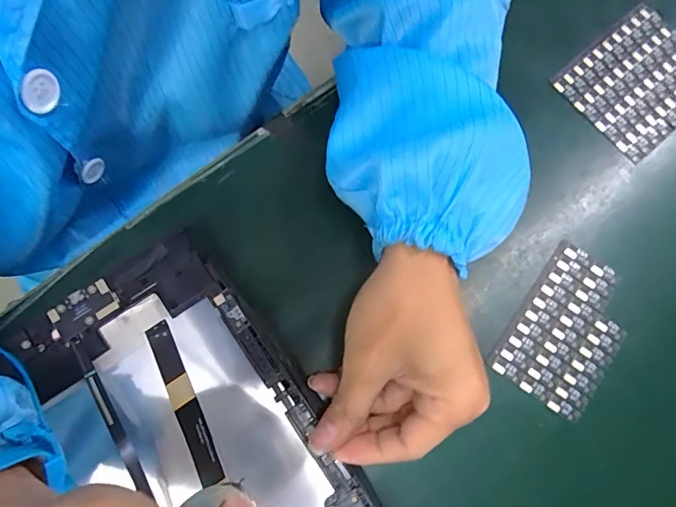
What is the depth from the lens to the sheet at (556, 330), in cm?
29.5
